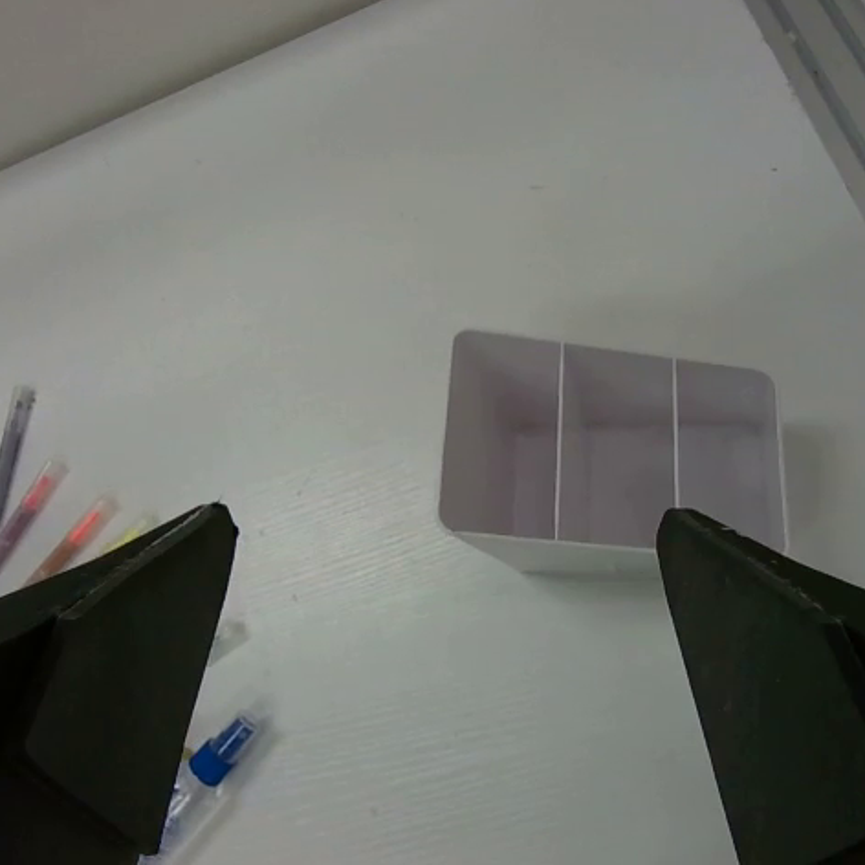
sideways alignment to the box @ 613,552 ... 7 centimeters right
the tube @ 224,744 distance (gripper tips) ... 34 centimeters
forward distance from fingertips along the tool axis to the box @ 613,552 ... 8 centimeters
